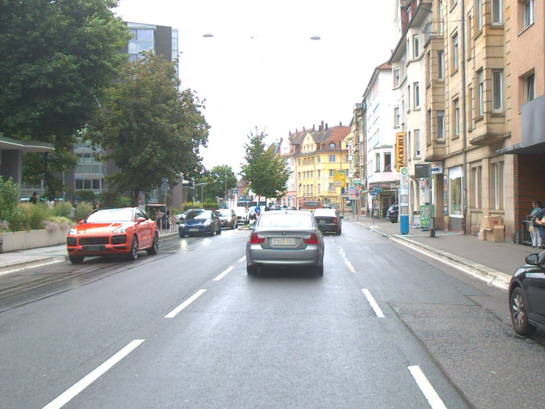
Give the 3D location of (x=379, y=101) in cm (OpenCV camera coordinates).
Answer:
(1190, -1086, 7053)

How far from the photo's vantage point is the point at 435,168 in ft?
121

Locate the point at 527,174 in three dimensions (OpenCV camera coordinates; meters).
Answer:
(9.35, -1.07, 22.97)

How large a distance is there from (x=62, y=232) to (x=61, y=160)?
25.0m

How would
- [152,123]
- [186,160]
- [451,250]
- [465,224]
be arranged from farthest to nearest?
[186,160] → [152,123] → [465,224] → [451,250]

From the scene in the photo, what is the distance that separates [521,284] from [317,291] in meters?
3.98

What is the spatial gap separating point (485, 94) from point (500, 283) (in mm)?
12966

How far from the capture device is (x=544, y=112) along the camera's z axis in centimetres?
1804

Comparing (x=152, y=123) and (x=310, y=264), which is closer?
(x=310, y=264)

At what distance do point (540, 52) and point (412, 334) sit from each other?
50.4 ft

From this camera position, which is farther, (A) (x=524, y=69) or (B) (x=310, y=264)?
(A) (x=524, y=69)

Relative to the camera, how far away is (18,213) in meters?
26.4

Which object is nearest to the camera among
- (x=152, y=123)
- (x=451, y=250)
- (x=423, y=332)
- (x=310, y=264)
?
(x=423, y=332)

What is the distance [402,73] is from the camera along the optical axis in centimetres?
5296

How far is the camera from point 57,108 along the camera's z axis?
39.5 meters

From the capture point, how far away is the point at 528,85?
22285 millimetres

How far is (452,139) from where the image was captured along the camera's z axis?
3385cm

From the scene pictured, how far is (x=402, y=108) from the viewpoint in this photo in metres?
52.9

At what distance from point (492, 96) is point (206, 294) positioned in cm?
1724

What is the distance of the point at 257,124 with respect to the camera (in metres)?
46.3

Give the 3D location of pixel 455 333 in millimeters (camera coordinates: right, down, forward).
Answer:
(2327, 1564, 8043)

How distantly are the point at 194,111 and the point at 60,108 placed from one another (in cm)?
1495

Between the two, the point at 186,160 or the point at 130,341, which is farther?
the point at 186,160
